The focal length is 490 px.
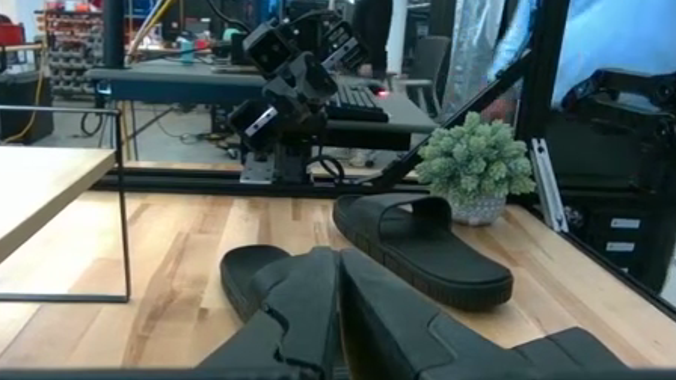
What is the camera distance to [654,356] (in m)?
0.451

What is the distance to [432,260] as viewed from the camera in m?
0.539

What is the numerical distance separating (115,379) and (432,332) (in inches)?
1.79

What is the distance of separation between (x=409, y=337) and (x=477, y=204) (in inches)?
26.20

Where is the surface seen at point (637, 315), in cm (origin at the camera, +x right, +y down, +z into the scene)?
(29.5, 12.5, 51.2)

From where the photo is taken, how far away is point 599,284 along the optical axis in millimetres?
571

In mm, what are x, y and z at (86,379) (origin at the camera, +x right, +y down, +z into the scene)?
(-18, 13, 33)

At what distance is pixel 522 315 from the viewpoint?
0.495 meters

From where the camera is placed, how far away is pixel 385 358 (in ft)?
0.238

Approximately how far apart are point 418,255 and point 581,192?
482 millimetres

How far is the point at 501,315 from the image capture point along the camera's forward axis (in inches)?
19.43

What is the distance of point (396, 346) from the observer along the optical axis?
68 millimetres

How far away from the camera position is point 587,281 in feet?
1.876

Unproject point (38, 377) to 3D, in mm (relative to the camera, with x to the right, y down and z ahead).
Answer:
(-21, 13, 32)

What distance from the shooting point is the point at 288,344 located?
0.206 feet
